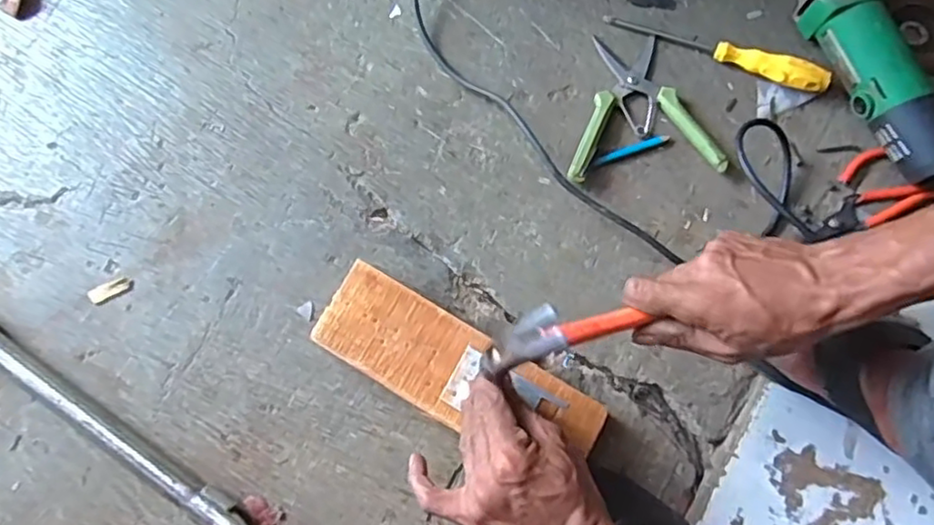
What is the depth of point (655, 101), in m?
0.620
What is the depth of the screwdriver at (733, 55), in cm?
65.0
